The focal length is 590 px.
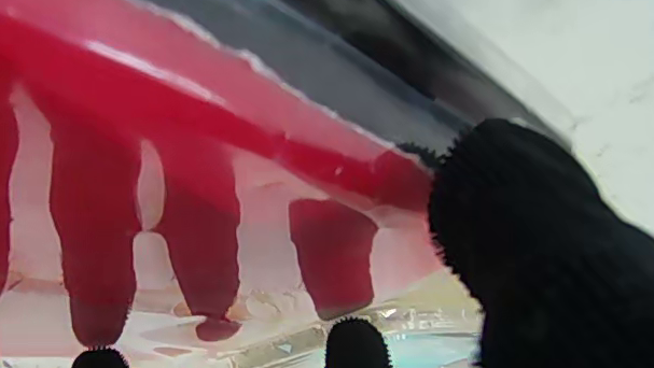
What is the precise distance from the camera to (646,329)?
2.42 inches

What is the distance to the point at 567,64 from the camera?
19.3cm

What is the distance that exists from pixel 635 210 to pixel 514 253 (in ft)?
0.986

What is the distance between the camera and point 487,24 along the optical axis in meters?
0.167

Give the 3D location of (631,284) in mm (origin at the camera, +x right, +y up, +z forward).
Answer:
(31, -11, 65)

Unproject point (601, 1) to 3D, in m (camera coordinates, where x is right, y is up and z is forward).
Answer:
(0.070, 0.047, 0.168)

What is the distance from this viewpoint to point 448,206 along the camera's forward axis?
0.085m

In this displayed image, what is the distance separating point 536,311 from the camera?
6.7 cm

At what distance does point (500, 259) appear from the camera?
0.241 ft

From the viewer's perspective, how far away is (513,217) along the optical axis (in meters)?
0.076

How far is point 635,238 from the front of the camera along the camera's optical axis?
70 millimetres

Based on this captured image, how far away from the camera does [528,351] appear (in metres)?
0.066

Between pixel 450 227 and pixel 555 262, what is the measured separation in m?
0.017

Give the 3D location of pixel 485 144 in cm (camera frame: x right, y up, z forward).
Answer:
(2.1, 0.5, 8.6)
